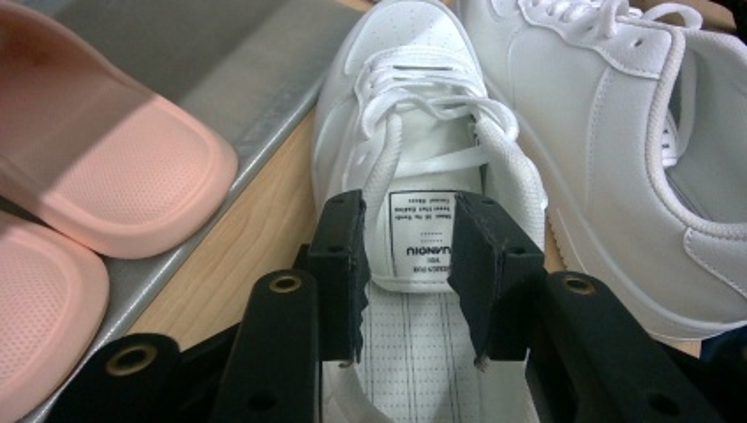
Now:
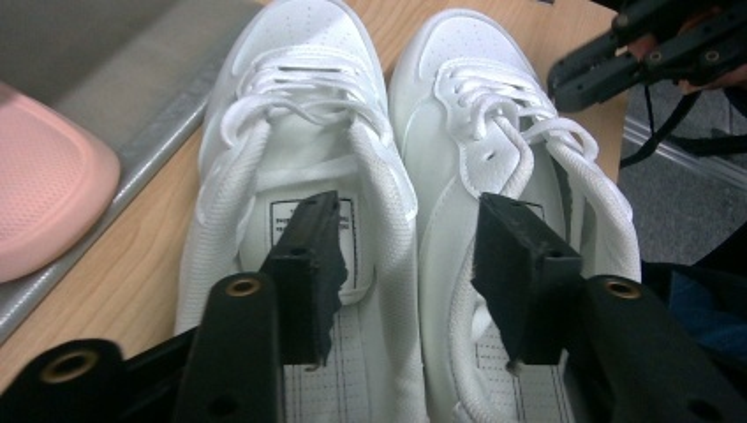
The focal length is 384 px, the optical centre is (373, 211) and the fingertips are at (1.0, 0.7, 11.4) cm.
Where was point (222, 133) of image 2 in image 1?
[363, 125]
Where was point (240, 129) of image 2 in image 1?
[377, 122]
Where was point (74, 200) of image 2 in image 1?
[205, 187]
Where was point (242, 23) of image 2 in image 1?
[339, 27]
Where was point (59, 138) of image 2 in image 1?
[190, 132]
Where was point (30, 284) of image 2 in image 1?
[166, 261]
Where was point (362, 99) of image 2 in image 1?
[479, 95]
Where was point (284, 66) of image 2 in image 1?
[398, 65]
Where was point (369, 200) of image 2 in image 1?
[501, 189]
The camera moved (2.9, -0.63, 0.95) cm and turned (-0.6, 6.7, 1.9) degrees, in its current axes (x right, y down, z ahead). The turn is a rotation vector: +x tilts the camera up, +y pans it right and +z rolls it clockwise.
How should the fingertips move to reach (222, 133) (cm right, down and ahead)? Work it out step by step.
Same point in image 1: (363, 125)
Lens distortion: small
Without the rotation = (363, 125) rotated by (0.6, -6.7, -1.9) degrees = (315, 121)
Parallax in x = 315 - 222 = 93 px
Pixels from centre = 315 - 373 = -58 px
Depth = (focal length · move right - pixels from centre · move ahead) / parallax = (384 · 2.9 - (-58) · 0.95) / 93 = (1113.6 - (-55.1)) / 93 = 1168.7 / 93 = 12.6 cm
Right of the camera = (x - centre x) · depth / focal length = (222 - 373) · 12.6 / 384 = -5.0 cm
Down from the camera = (y - centre y) · depth / focal length = (133 - 211) · 12.6 / 384 = -2.6 cm
Offset = (right, down, depth) - fingertips = (-5.0, -2.6, 12.6) - (1.0, 0.7, 11.4) = (-6.0, -3.3, 1.2) cm
Would closing now pinch that exact spot? no
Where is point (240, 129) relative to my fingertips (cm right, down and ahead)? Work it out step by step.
Same point in image 1: (377, 122)
Lens distortion: small
Without the rotation = (377, 122) rotated by (0.6, -6.7, -1.9) degrees = (329, 118)
Parallax in x = 329 - 240 = 89 px
Pixels from centre = 329 - 373 = -44 px
Depth = (focal length · move right - pixels from centre · move ahead) / parallax = (384 · 2.9 - (-44) · 0.95) / 89 = (1113.6 - (-41.8)) / 89 = 1155.4 / 89 = 13.0 cm
Right of the camera = (x - centre x) · depth / focal length = (240 - 373) · 13.0 / 384 = -4.5 cm
Down from the camera = (y - centre y) · depth / focal length = (129 - 211) · 13.0 / 384 = -2.8 cm
Offset = (right, down, depth) - fingertips = (-4.5, -2.8, 13.0) - (1.0, 0.7, 11.4) = (-5.5, -3.5, 1.6) cm
Would closing now pinch that exact spot? no
